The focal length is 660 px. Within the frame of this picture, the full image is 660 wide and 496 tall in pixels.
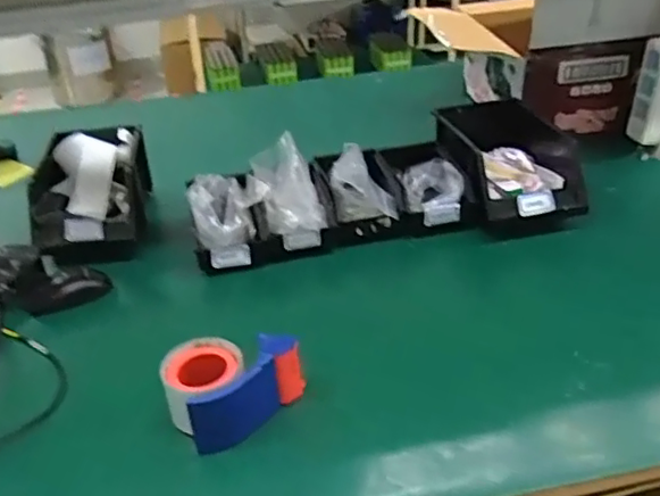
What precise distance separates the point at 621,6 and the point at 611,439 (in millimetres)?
854

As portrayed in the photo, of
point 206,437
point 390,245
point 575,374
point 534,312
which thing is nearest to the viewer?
point 206,437

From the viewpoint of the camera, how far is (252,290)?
36.14 inches

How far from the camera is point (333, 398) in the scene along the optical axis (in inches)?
29.68

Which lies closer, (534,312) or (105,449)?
(105,449)

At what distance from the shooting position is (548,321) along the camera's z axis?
0.858 m

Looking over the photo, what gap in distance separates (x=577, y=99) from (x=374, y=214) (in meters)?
0.549

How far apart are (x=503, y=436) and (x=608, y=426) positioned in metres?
0.112

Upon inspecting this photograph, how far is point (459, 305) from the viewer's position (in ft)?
2.959

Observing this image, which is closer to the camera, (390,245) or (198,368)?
(198,368)

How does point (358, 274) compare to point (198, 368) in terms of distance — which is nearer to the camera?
point (198, 368)

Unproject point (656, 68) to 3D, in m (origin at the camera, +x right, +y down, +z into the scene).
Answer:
(0.556, -0.306, 1.157)

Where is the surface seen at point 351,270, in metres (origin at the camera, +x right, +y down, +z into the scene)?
(0.031, 0.032, 0.947)

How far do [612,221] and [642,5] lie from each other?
46.1 centimetres

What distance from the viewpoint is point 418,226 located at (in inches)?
40.34

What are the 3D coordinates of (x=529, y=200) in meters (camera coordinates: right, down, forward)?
(0.298, -0.070, 1.002)

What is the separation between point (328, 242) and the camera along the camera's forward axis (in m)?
1.007

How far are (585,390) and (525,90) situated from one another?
27.41 inches

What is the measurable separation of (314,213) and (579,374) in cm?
42.4

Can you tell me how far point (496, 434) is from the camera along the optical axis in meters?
0.735

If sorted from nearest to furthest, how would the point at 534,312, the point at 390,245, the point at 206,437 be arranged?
the point at 206,437
the point at 534,312
the point at 390,245

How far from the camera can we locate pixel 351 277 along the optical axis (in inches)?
36.79

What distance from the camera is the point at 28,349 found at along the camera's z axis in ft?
2.727
